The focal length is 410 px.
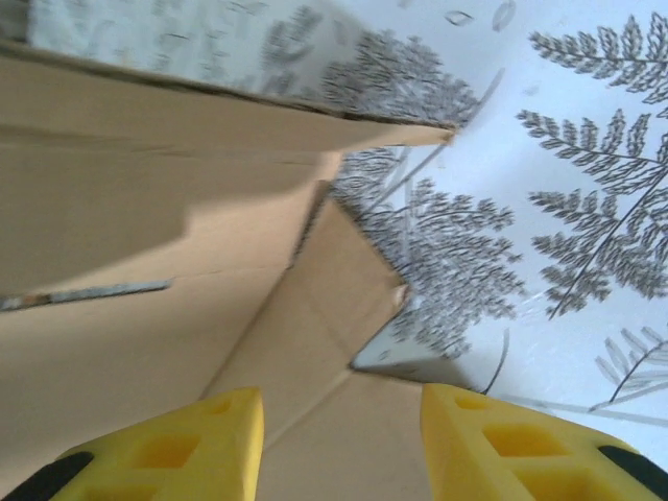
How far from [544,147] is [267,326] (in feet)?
0.450

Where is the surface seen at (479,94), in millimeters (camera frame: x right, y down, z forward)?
(39, -42, 111)

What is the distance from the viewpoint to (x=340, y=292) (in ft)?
0.515

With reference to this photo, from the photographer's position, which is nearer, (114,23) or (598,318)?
(598,318)

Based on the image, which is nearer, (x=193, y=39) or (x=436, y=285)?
(x=436, y=285)

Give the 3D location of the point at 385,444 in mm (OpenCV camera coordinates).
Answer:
(19, 76, 160)

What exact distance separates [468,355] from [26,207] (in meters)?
0.125

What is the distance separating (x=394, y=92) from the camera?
12.7cm

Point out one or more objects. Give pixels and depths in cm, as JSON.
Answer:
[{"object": "table", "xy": [586, 157], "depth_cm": 9.8}, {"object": "box", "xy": [156, 261], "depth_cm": 12.8}]

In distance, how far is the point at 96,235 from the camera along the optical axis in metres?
0.106

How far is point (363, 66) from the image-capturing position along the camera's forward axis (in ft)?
0.433

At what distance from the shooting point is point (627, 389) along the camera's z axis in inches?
4.03

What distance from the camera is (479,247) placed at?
120 millimetres

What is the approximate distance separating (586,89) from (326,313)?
0.113m

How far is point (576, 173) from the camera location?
100 mm

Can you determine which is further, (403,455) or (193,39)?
(193,39)

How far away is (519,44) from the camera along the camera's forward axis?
102mm

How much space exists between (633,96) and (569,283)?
0.151ft
